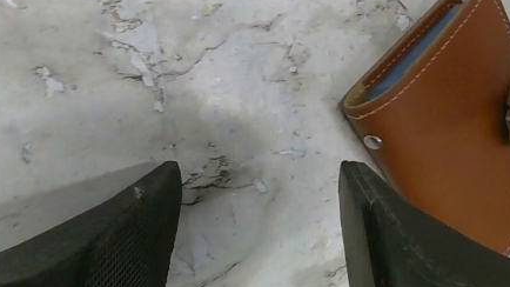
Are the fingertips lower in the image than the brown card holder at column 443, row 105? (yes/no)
Yes.
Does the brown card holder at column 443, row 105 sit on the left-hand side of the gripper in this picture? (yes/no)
no
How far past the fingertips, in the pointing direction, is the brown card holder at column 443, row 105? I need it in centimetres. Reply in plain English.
In the pointing direction, the distance still to close between the jaws and the brown card holder at column 443, row 105 is 3.6 cm.
